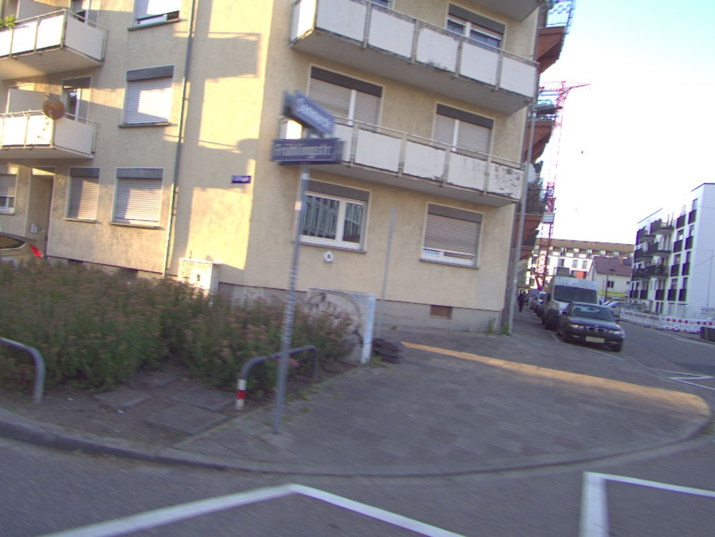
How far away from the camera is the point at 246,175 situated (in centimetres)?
1106

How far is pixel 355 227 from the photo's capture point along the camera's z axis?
604 inches

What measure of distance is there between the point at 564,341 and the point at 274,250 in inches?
420

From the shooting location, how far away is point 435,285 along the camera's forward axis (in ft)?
43.3

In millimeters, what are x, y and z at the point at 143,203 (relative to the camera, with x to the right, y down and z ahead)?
(-6261, -1813, 12702)

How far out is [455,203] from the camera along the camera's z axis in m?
13.4

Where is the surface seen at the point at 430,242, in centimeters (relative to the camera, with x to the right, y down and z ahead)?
(215, -72, 1318)

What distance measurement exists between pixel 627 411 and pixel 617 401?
0.54m

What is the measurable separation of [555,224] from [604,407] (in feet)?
187

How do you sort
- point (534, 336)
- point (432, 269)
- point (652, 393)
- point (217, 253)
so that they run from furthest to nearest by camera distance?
1. point (534, 336)
2. point (432, 269)
3. point (217, 253)
4. point (652, 393)

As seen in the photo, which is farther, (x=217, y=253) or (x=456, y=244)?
(x=456, y=244)

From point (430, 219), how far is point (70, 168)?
11.6 meters

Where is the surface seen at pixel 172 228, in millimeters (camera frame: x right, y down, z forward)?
(-5110, -1066, 11992)

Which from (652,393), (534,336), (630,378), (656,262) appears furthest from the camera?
(656,262)

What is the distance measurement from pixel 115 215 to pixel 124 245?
3.48 ft

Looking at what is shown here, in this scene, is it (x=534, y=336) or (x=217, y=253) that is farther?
(x=534, y=336)

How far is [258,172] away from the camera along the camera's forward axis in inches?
434

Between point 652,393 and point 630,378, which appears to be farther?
point 630,378

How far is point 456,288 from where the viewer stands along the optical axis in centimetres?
1351

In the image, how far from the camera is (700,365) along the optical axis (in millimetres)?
13976

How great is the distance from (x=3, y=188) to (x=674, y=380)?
856 inches

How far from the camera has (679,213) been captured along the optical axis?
56850 millimetres

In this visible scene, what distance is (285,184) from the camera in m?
11.3
